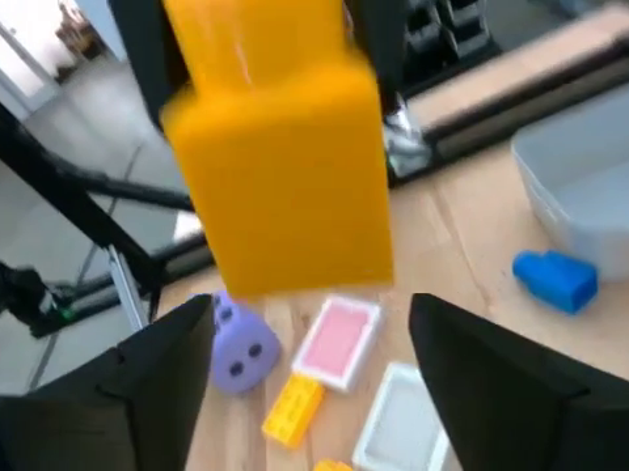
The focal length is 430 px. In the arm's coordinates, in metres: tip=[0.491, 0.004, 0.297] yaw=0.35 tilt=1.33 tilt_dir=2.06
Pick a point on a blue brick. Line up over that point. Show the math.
Blue brick: at (558, 276)
Spot straight below the gripper: (310, 310)
Gap right in the image ≈ 0.121 m
Gap up in the image ≈ 0.180 m
Image right, in the arm's axes = (cos(yaw), sin(yaw)) = (cos(0.35), sin(0.35)) = (0.939, 0.343)
Image up, in the arm's axes = (-sin(yaw), cos(yaw)) = (-0.343, 0.939)
Move = gap right × image right + gap up × image up = 0.121 × (0.939, 0.343) + 0.180 × (-0.343, 0.939) = (0.052, 0.211) m
Goal = tip + move = (0.491, 0.004) + (0.052, 0.211) = (0.543, 0.215) m
Distance to move = √(0.052² + 0.211²) = 0.217 m
Lined up already (within 0.02 m)? 0.217 ≥ 0.02, so no
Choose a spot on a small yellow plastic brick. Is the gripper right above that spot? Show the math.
Small yellow plastic brick: at (285, 425)
Spot straight below the gripper: (310, 310)
Gap right in the image ≈ -0.139 m
Gap up in the image ≈ 0.132 m (measured parallel to the ground, though from here the point appears below the landing spot)
Image right, in the arm's axes = (cos(yaw), sin(yaw)) = (cos(0.35), sin(0.35)) = (0.939, 0.343)
Image up, in the arm's axes = (-sin(yaw), cos(yaw)) = (-0.343, 0.939)
Move = gap right × image right + gap up × image up = -0.139 × (0.939, 0.343) + 0.132 × (-0.343, 0.939) = (-0.176, 0.076) m
Goal = tip + move = (0.491, 0.004) + (-0.176, 0.076) = (0.315, 0.080) m
Distance to move = √((-0.176)² + 0.076²) = 0.192 m
Lined up (within 0.02 m)? 0.192 ≥ 0.02, so no
